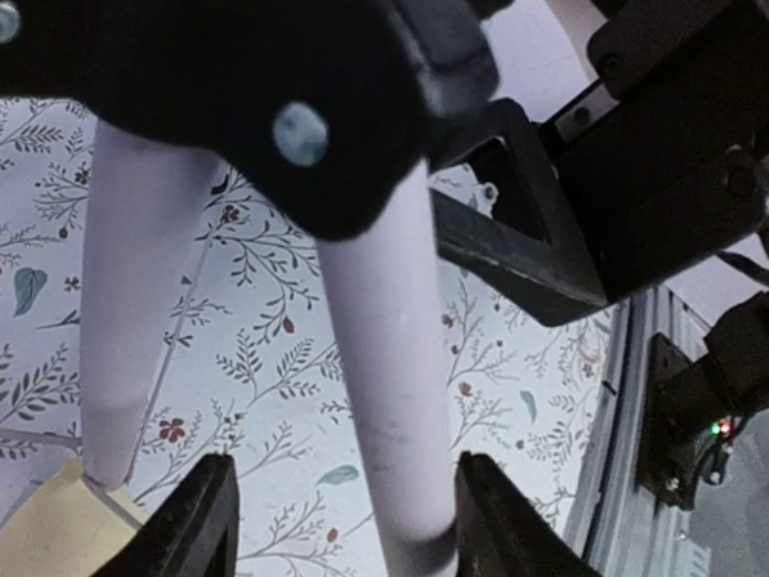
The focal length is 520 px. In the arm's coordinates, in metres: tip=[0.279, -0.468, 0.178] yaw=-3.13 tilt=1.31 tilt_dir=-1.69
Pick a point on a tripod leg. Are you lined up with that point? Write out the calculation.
Tripod leg: at (381, 273)
Spot straight below the gripper: (192, 570)
Gap right in the image ≈ -0.022 m (measured in the arm's xy plane; from this camera angle, the point appears right of the landing spot)
Gap up in the image ≈ 0.001 m
Image right, in the arm's axes = (cos(yaw), sin(yaw)) = (cos(-3.13), sin(-3.13)) = (-1.000, -0.012)
Image up, in the arm's axes = (-sin(yaw), cos(yaw)) = (0.012, -1.000)
Move = gap right · image right + gap up · image up = -0.022 · (-1.000, -0.012) + 0.001 · (0.012, -1.000) = (0.022, -0.001) m
Goal = tip + move = (0.279, -0.468) + (0.022, -0.001) = (0.301, -0.469) m
Length of the move = √(0.022² + (-0.001)²) = 0.022 m
Lined up (within 0.02 m)? 0.022 ≥ 0.02, so no
